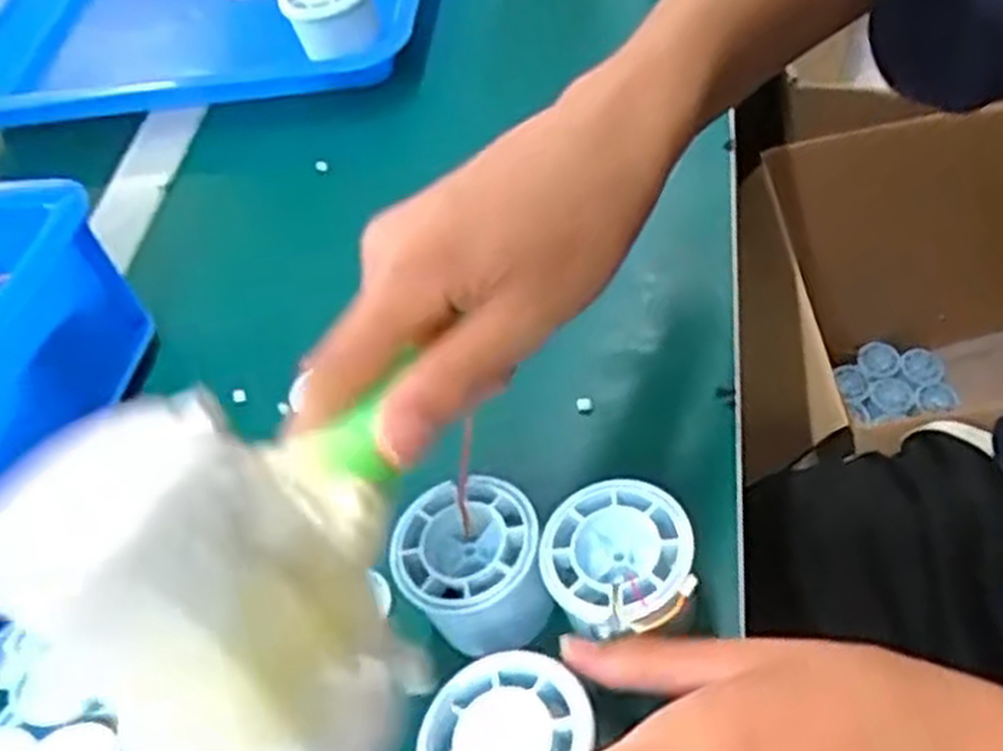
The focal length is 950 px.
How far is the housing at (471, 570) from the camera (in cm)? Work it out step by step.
Edges: (472, 475), (472, 658)
True size ≈ 7.2 cm
Size in pixels = 658 − 475 = 183 px
Distance from the camera = focal length × true size ÷ size in pixels = 950 × 7.2 ÷ 183 = 37.4 cm
